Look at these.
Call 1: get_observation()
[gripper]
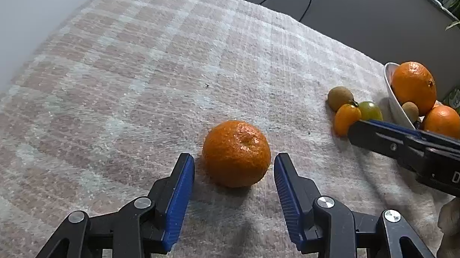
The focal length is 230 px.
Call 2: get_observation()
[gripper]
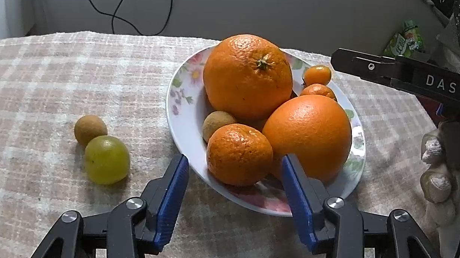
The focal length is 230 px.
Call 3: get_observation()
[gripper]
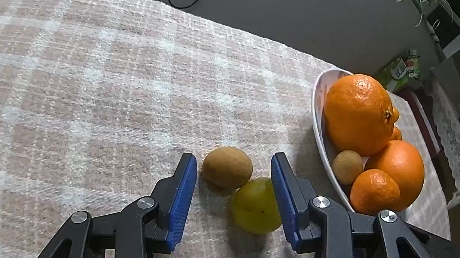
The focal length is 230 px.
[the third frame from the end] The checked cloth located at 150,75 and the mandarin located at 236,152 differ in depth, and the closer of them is the mandarin.
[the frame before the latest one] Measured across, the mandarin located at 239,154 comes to 4 centimeters.
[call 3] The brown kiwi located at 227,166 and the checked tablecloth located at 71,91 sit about 10 centimeters from each other.
